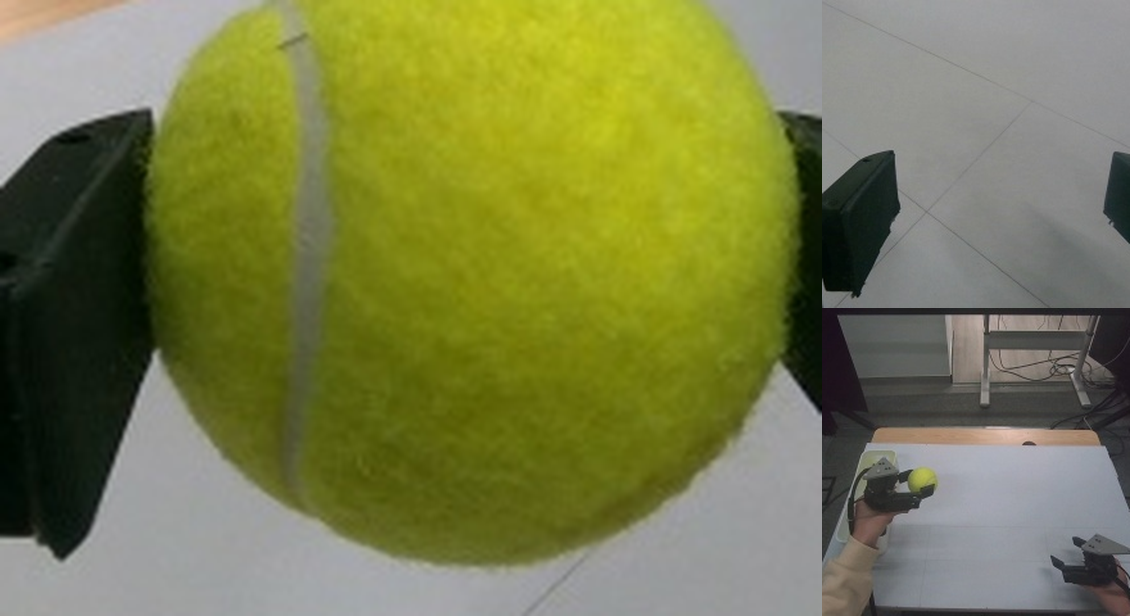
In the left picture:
How far does the fuzzy yellow-green tennis ball at pixel (470, 240) lie from the point of view of this shot (cm)? Tell me briefly.

Approximately 7.7 cm.

Depth of point (384, 576) from the viewer (cm)? Tell me briefly.

I'd say 25.0 cm.

Looking at this photo, what's the depth of point (252, 272) (cm)? Tell me briefly.

Looks like 8.4 cm.

